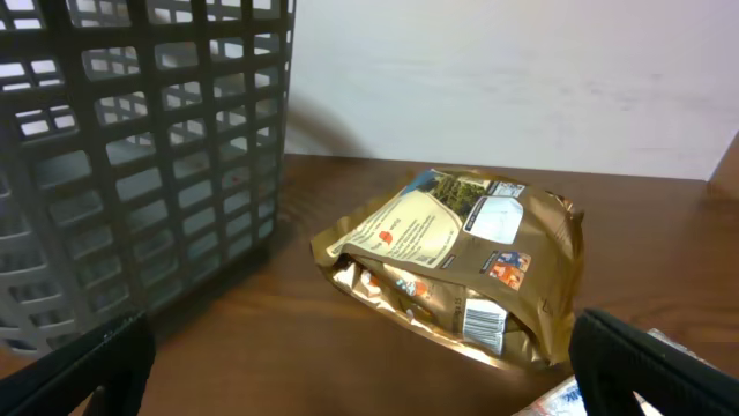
[request] Which direction, right or left, gets the basket at pixel x=144, y=82 over to the packet at pixel x=455, y=254?
1. right
2. left
[reply] 1
[request] Looking at the gripper camera image, is the packet at pixel x=455, y=254 narrower than 10cm?
1. Yes
2. No
[reply] 2
[request] To get the basket at pixel x=144, y=82 to the packet at pixel x=455, y=254, which way does it have to go in the frame: down or up?
1. up
2. down
[reply] 2
[request] which direction in depth does the basket at pixel x=144, y=82 travel to get to the packet at pixel x=455, y=254: farther from the camera or closer to it?
1. farther
2. closer
[reply] 1
